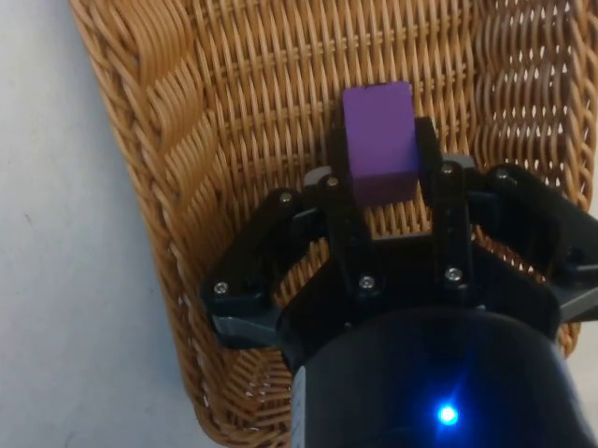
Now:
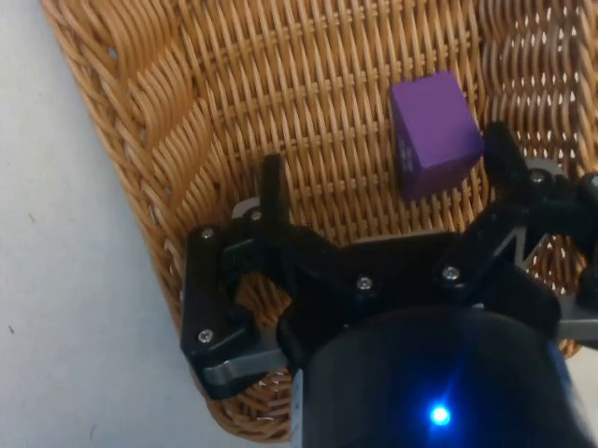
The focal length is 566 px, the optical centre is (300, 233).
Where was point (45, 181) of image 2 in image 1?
[46, 182]
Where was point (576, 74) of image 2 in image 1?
[566, 107]
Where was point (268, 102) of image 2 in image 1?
[274, 117]
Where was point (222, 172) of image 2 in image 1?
[224, 181]
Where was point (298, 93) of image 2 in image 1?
[304, 111]
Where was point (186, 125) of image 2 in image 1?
[195, 134]
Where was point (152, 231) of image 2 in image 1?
[158, 234]
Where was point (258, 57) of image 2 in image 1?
[267, 74]
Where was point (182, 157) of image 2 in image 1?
[191, 164]
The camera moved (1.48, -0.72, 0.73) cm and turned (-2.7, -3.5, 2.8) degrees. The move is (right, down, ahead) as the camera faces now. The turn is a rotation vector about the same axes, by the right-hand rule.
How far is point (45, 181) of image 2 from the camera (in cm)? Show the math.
Same point in image 1: (46, 182)
Lens distortion: small
Corrected for the turn = (46, 182) rotated by (2.7, 3.5, -2.8) degrees = (83, 168)
Shift in x = 83 - 45 = 38 px
Pixels from centre = 83 - 300 = -217 px
Depth = (focal length × move right - pixels from centre × move ahead) / shift = (566 × 1.48 - (-217) × 0.73) / 38 = (837.68 - (-158.41)) / 38 = 996.09 / 38 = 26.2 cm
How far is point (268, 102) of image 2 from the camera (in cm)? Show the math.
Same point in image 1: (274, 117)
Lens distortion: small
Corrected for the turn = (274, 117) rotated by (2.7, 3.5, -2.8) degrees = (302, 90)
Shift in x = 302 - 268 = 34 px
Pixels from centre = 302 - 300 = 2 px
Depth = (focal length × move right - pixels from centre × move ahead) / shift = (566 × 1.48 - 2 × 0.73) / 34 = (837.68 - 1.46) / 34 = 836.22 / 34 = 24.6 cm
